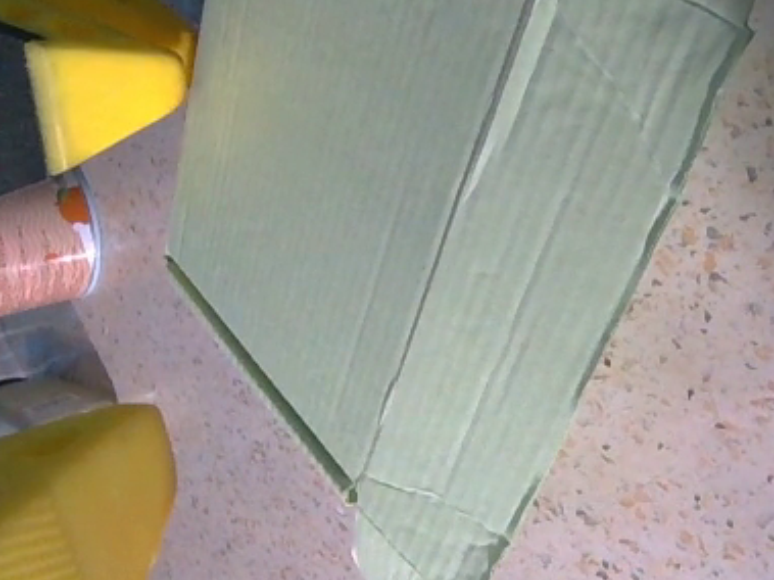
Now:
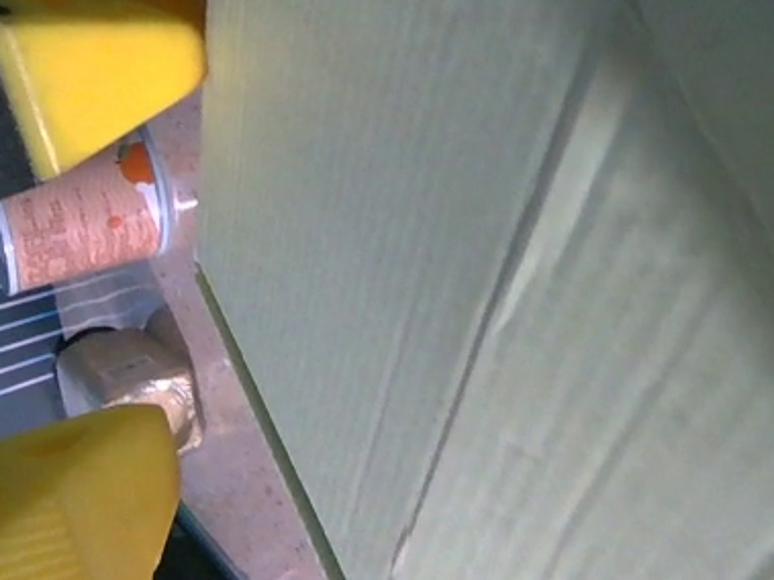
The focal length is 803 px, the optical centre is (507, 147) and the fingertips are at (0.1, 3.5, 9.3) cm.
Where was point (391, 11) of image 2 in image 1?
[383, 16]
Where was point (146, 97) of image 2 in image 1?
[137, 112]
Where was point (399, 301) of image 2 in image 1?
[387, 209]
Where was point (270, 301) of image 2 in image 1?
[256, 256]
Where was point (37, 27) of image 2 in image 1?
[65, 50]
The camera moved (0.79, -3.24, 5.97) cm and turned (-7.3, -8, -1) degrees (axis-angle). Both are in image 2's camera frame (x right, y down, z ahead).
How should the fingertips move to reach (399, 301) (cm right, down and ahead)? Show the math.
In image 1: (387, 209)
Lens distortion: small
Corrected for the turn = (387, 209) rotated by (7.3, 8, 1) degrees = (500, 105)
Shift in y = 105 - 301 = -196 px
Pixels from centre = 105 - 147 = -42 px
Depth = (focal length * move down - pixels from centre * move ahead) / shift = (803 * (-3.24) - (-42) * 5.97) / (-196) = (-2601.72 - (-250.74)) / (-196) = -2350.98 / (-196) = 12.0 cm
Right of the camera = (x - centre x) * depth / focal length = (399 - 507) * 12.0 / 803 = -1.6 cm
Down from the camera = (y - centre y) * depth / focal length = (301 - 147) * 12.0 / 803 = 2.3 cm
From the fingertips = (right, down, depth) - fingertips = (-1.6, 2.3, 12.0) - (0.1, 3.5, 9.3) = (-1.7, -1.2, 2.7) cm
Between the fingers? no
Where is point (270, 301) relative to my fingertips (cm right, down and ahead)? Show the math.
In image 1: (256, 256)
Lens distortion: small
Corrected for the turn = (256, 256) rotated by (7.3, 8, 1) degrees = (375, 148)
Shift in y = 148 - 301 = -153 px
Pixels from centre = 148 - 147 = 1 px
Depth = (focal length * move down - pixels from centre * move ahead) / shift = (803 * (-3.24) - 1 * 5.97) / (-153) = (-2601.72 - 5.97) / (-153) = -2607.69 / (-153) = 17.0 cm
Right of the camera = (x - centre x) * depth / focal length = (270 - 507) * 17.0 / 803 = -5.0 cm
Down from the camera = (y - centre y) * depth / focal length = (301 - 147) * 17.0 / 803 = 3.3 cm
From the fingertips = (right, down, depth) - fingertips = (-5.0, 3.3, 17.0) - (0.1, 3.5, 9.3) = (-5.1, -0.2, 7.7) cm
Between the fingers? no
